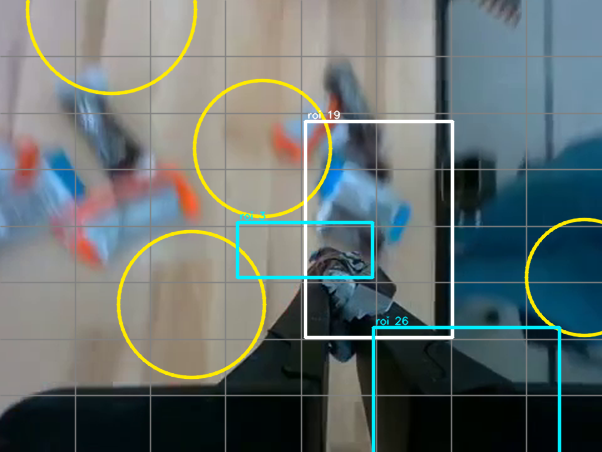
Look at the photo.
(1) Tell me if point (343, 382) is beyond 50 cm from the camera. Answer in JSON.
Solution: {"result": false}
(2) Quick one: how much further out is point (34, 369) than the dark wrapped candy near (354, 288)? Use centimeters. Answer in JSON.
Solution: {"result_cm": 14.0}
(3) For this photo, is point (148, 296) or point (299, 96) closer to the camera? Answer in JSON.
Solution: {"result": "point (148, 296)"}
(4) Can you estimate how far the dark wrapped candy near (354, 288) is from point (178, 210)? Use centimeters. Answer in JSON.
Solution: {"result_cm": 20.5}
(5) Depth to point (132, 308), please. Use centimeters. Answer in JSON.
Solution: {"result_cm": 26.8}
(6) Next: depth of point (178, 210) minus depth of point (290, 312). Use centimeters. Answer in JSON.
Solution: {"result_cm": 19.1}
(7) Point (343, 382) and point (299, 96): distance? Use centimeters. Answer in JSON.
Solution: {"result_cm": 24.7}
